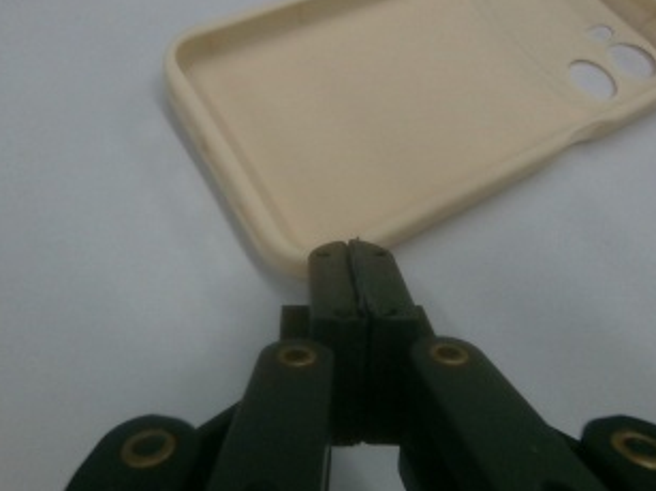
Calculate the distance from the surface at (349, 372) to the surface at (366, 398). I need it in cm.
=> 0.5
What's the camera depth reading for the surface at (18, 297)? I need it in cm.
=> 10.4
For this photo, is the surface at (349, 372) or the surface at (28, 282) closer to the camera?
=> surface at (349, 372)
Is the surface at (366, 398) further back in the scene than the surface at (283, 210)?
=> No.
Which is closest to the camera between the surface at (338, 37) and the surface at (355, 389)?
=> surface at (355, 389)
